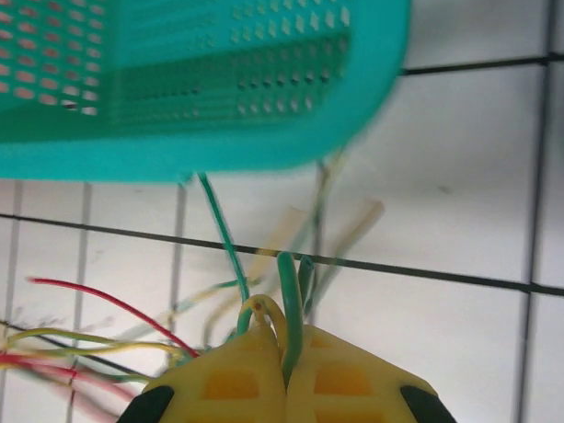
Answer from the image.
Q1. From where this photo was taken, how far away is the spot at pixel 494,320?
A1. It's about 16.3 cm away.

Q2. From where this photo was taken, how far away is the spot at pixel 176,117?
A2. It's about 24.6 cm away.

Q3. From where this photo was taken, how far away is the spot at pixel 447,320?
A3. It's about 17.1 cm away.

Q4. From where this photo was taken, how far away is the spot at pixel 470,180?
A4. It's about 17.0 cm away.

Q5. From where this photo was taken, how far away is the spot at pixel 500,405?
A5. It's about 16.1 cm away.

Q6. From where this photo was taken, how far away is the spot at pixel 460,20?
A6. It's about 17.4 cm away.

